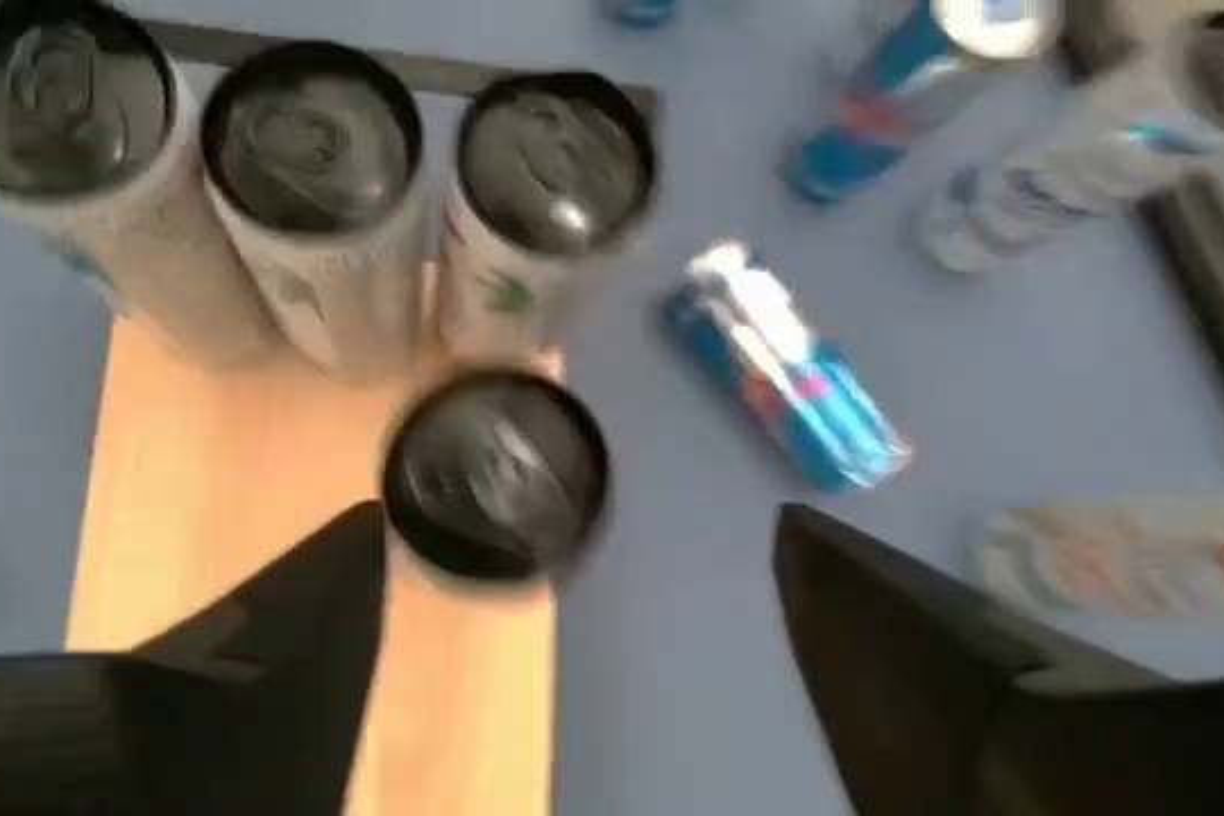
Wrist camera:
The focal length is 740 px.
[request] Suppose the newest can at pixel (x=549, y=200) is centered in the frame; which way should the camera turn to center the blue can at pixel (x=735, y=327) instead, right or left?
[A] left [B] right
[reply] B
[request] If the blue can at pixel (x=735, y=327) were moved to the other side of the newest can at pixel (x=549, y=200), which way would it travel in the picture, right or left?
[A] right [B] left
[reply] B
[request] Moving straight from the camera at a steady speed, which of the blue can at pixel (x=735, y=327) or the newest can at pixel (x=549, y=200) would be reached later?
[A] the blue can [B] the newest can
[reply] A
